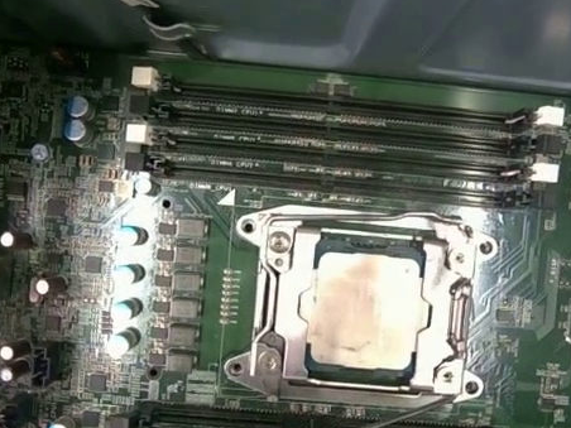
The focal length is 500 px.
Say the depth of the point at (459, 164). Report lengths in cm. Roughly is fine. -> Roughly 20 centimetres from the viewpoint.
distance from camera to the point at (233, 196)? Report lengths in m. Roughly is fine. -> That's 0.20 metres.
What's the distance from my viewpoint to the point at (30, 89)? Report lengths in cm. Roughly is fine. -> Roughly 20 centimetres.
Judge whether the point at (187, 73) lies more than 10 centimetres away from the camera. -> yes
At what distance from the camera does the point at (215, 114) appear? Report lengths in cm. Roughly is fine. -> About 20 centimetres.
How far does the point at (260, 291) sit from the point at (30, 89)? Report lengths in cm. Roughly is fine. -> It comes to 12 centimetres.
